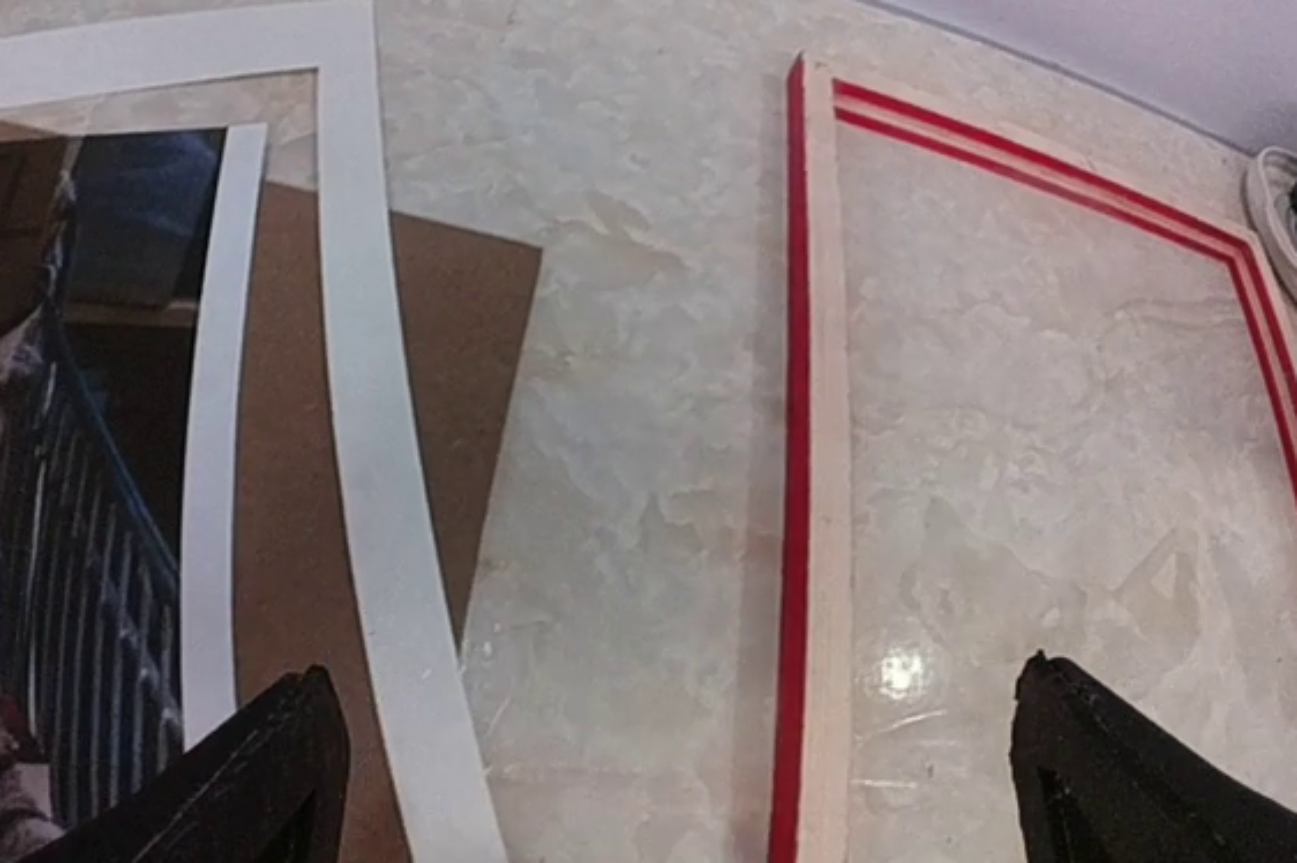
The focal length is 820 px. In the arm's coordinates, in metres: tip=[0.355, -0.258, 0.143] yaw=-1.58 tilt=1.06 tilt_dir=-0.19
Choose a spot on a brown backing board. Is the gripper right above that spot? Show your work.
Brown backing board: at (465, 282)
Where the gripper would land: (527, 759)
Error right in the image: about -0.030 m
Error up in the image: about 0.152 m
Image right, in the arm's axes = (cos(yaw), sin(yaw)) = (cos(-1.58), sin(-1.58)) = (-0.009, -1.000)
Image up, in the arm's axes = (-sin(yaw), cos(yaw)) = (1.000, -0.009)
Move = error right * image right + error up * image up = -0.030 * (-0.009, -1.000) + 0.152 * (1.000, -0.009) = (0.152, 0.029) m
Goal = tip + move = (0.355, -0.258) + (0.152, 0.029) = (0.507, -0.229) m
Length of the move = sqrt(0.152^2 + 0.029^2) = 0.155 m
Lined up (within 0.02 m)? 0.155 >= 0.02, so no
